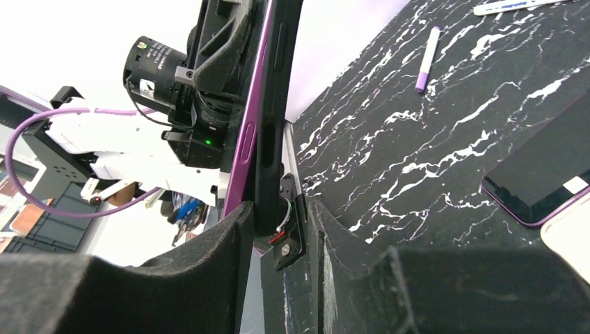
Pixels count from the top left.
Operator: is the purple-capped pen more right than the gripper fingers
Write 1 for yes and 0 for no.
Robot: 1
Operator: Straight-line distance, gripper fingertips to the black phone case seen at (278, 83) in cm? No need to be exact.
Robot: 6 centimeters
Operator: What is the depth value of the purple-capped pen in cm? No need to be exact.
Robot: 46 centimeters
